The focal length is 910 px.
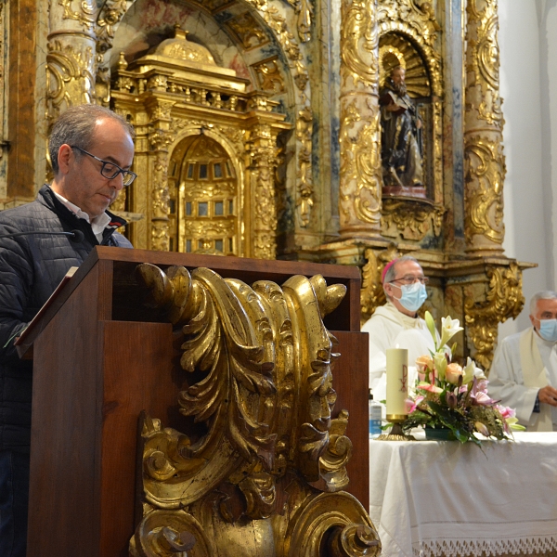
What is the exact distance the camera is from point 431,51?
345 inches

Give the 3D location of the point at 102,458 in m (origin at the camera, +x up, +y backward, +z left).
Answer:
(-0.25, -1.26, 0.24)

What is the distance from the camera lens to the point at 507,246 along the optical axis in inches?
371

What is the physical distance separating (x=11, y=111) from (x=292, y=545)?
17.9ft

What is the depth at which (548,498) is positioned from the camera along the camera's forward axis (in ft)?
12.0

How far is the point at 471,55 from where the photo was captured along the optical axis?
8.47 m

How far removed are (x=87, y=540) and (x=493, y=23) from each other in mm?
8010

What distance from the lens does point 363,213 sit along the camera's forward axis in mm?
7379

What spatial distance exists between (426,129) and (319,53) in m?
1.48

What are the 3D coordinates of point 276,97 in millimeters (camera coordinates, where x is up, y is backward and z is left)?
(1571, -7891, 20)

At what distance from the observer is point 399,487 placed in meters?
3.35

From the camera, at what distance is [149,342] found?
1.32m

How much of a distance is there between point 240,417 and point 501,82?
902 cm

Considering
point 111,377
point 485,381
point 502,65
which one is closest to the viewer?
point 111,377

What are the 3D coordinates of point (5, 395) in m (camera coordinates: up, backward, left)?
(-0.26, -2.01, 0.61)

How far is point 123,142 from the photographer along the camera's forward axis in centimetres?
214

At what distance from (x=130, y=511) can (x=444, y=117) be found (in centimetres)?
793

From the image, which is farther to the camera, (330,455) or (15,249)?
(15,249)

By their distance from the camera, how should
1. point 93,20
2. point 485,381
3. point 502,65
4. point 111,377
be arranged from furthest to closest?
1. point 502,65
2. point 93,20
3. point 485,381
4. point 111,377

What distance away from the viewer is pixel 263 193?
7.55 meters

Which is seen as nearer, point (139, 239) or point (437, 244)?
point (139, 239)

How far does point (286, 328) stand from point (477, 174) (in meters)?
7.25
